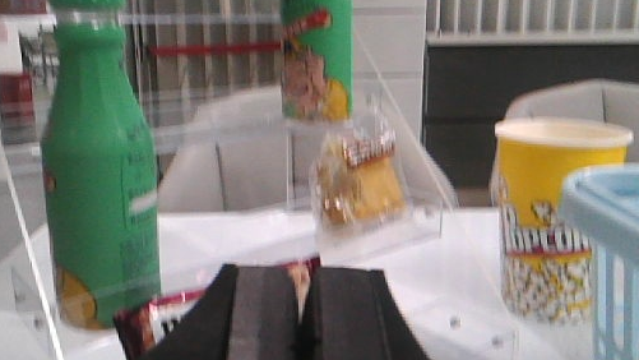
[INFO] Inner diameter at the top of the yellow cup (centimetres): 9.9
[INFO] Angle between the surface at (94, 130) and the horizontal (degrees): 73
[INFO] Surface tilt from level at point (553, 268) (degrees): 85
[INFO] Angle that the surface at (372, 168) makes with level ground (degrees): 83
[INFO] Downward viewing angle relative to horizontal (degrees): 14
